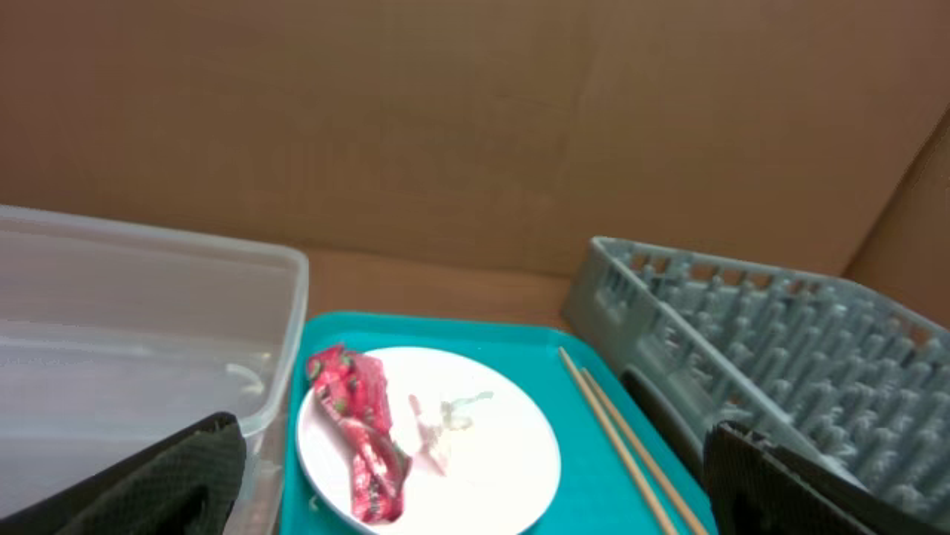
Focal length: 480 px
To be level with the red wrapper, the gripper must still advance 21 cm.
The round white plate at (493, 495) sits 26 cm from the gripper's fingertips.
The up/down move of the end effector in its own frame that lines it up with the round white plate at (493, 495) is 21 cm down.
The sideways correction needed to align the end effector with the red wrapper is 9 cm to the left.
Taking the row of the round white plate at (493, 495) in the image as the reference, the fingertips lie above it.
